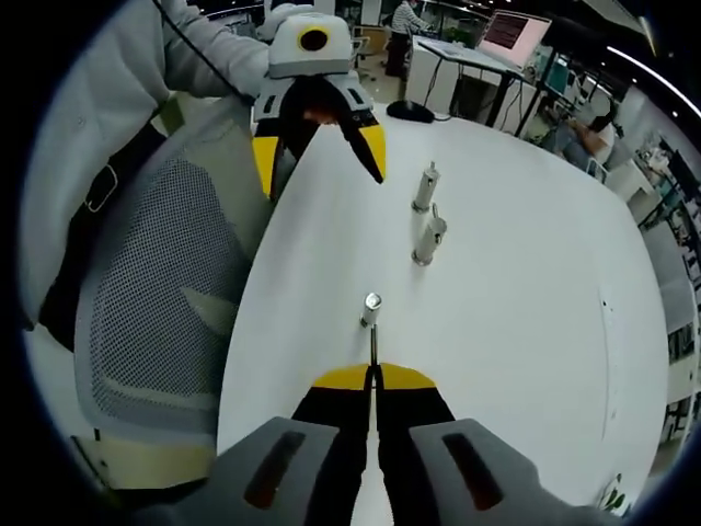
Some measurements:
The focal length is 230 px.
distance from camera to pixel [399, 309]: 24.0 cm
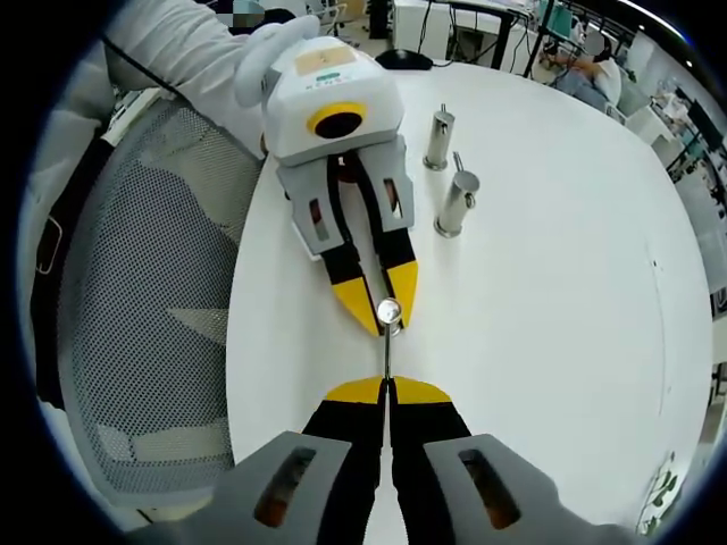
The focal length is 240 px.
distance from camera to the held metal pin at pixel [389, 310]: 12.2 cm
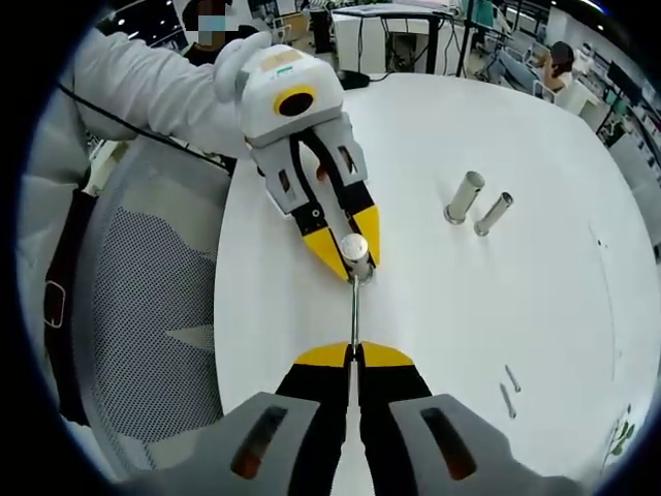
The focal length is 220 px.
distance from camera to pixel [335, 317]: 19.1 cm
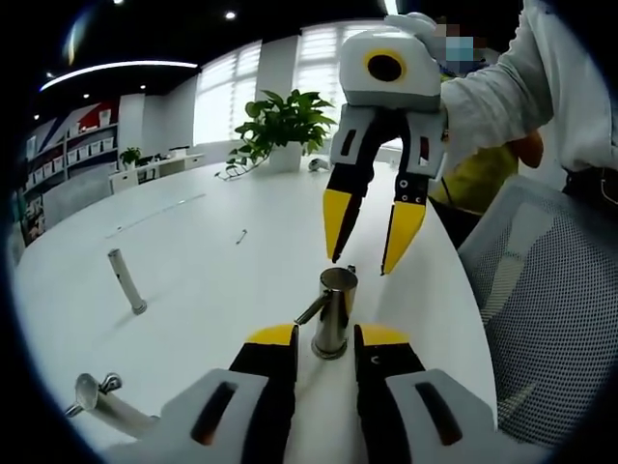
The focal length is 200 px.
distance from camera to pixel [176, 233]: 26.5 cm
